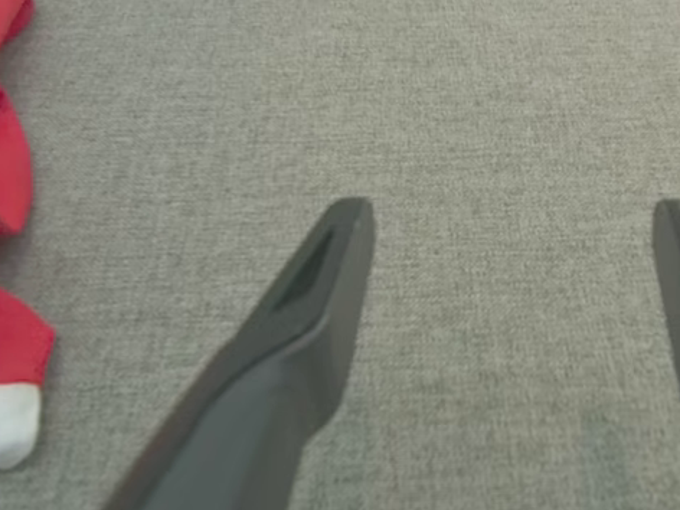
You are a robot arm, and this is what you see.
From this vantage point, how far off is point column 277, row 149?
About 184 mm
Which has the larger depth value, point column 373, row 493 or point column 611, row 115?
Point column 611, row 115
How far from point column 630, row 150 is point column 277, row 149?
About 91 mm
